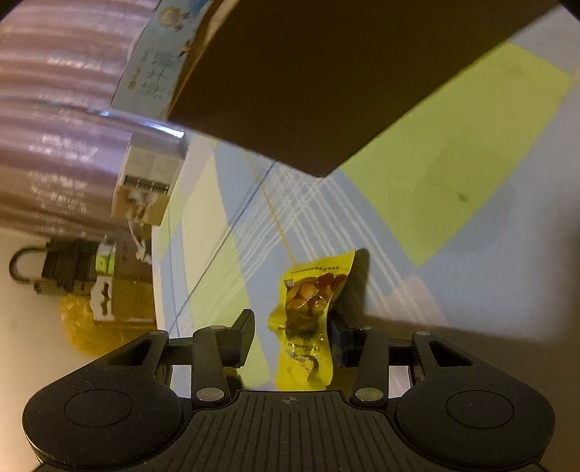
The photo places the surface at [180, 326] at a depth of 408 mm.
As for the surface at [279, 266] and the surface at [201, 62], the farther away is the surface at [279, 266].
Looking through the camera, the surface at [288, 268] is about 215 mm away.
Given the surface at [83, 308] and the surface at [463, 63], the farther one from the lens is the surface at [83, 308].
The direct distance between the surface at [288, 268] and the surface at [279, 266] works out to 13 mm.
